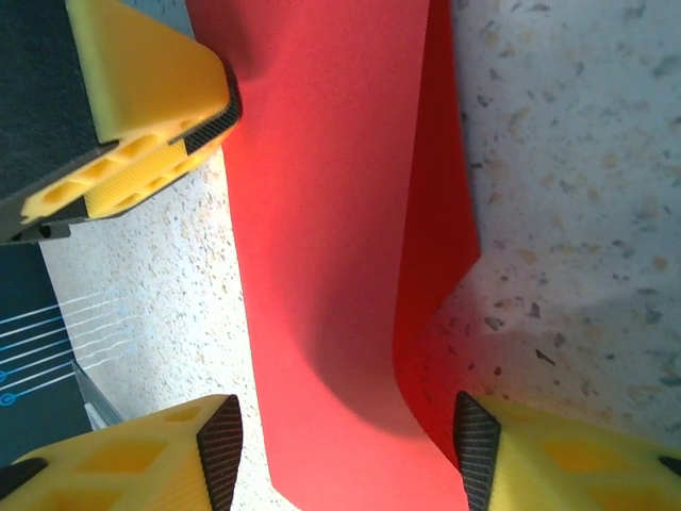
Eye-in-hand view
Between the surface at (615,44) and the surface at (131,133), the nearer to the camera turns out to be the surface at (615,44).
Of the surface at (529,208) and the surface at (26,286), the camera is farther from the surface at (26,286).
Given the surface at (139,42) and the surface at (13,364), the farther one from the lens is the surface at (13,364).
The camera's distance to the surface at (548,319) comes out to 8.3 centimeters.
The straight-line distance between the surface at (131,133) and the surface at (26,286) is 61.7 centimeters.
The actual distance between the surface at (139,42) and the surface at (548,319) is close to 11.1 centimeters.
